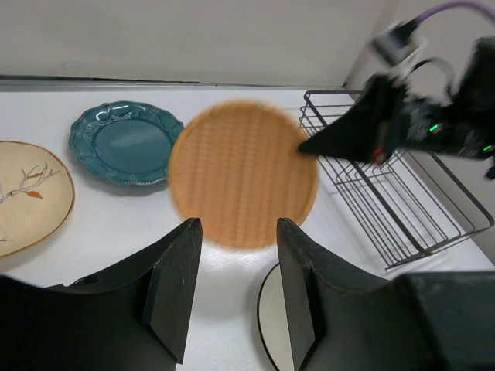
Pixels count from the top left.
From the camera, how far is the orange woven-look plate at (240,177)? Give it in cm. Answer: It's roughly 36.0 cm from the lens.
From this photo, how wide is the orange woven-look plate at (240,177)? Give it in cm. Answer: Something like 15.5 cm.
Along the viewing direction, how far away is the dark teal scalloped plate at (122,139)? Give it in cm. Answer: The depth is 54.3 cm.
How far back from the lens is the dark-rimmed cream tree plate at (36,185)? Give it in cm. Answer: The camera is 43.7 cm from the dark-rimmed cream tree plate at (36,185).
